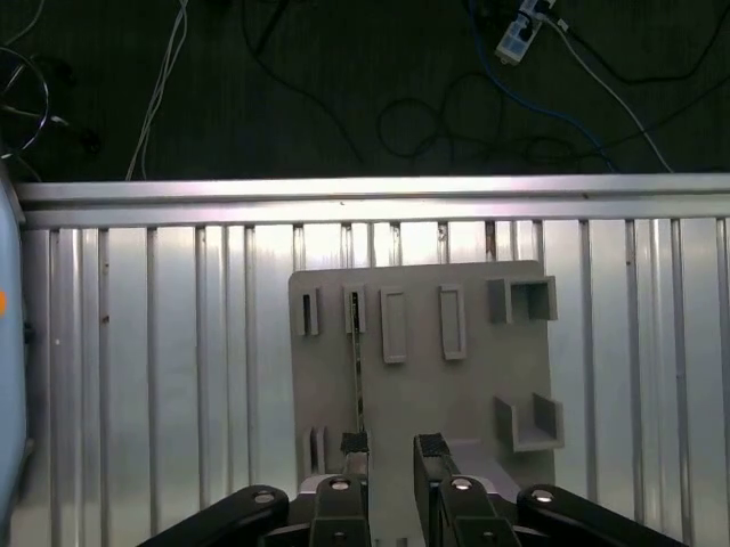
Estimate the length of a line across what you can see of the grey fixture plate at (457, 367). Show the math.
True span ≈ 20.4 cm
Opposite edges: (296, 408), (548, 395)
Span in the image = √((548 - 296)² + (408 - 395)²) = 252 px
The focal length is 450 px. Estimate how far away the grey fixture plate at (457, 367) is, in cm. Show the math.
Distance from the camera = focal length · true span / span in the image = 450 · 20.4 / 252 = 36.4 cm
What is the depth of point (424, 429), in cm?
36.0
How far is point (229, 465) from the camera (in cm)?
36.4
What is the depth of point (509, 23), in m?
1.222
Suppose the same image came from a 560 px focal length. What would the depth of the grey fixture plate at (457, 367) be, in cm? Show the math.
Distance from the camera = focal length · true span / span in the image = 560 · 20.4 / 252 = 45.3 cm
